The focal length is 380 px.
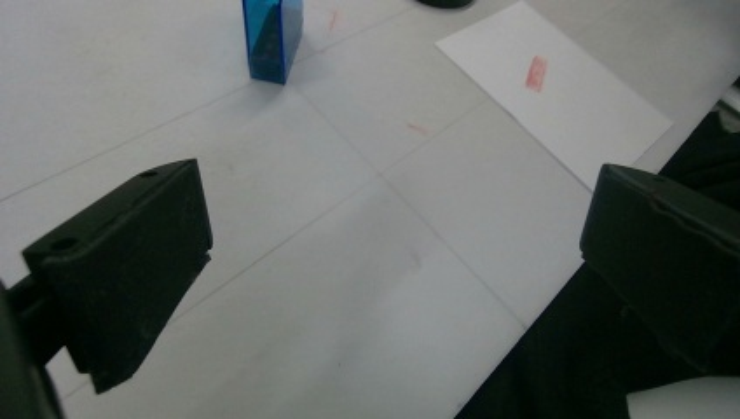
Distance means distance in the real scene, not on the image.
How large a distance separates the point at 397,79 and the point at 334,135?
6.2cm

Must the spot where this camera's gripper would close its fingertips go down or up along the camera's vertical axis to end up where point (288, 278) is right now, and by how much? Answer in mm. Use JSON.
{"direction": "down", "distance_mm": 36}

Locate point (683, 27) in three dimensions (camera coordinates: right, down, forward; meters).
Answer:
(0.273, -0.159, 0.327)

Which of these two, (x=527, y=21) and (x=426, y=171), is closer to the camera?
(x=426, y=171)

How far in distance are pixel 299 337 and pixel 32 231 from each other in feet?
0.409

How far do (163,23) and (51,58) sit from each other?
6.2 centimetres

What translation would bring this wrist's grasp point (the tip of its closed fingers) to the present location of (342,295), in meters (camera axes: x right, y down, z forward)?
(-0.017, 0.044, 0.066)

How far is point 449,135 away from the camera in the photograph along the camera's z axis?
0.750 ft

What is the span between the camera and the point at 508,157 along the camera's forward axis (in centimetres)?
22.9

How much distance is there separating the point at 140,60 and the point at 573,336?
0.907 ft

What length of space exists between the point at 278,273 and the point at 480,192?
118 mm

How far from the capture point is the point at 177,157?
190 millimetres

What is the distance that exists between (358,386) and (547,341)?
0.310ft

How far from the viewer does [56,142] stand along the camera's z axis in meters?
0.183

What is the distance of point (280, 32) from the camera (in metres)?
0.194

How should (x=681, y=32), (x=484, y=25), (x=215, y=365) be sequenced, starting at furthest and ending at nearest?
(x=681, y=32), (x=484, y=25), (x=215, y=365)

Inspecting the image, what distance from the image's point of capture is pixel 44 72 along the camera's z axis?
200 millimetres

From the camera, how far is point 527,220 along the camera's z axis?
0.210m

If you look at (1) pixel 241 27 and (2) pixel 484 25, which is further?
(2) pixel 484 25

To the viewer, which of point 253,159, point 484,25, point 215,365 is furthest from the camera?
point 484,25

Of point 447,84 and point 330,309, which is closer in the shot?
point 330,309

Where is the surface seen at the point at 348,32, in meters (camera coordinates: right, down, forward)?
(-0.015, -0.120, 0.255)

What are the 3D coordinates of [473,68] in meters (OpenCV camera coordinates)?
(0.071, -0.096, 0.259)

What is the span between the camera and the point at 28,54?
8.00 inches

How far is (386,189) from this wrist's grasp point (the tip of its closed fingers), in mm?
96

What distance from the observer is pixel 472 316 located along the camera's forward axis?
180mm

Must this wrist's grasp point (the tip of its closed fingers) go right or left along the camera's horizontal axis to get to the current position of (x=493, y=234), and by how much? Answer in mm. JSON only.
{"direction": "right", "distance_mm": 61}
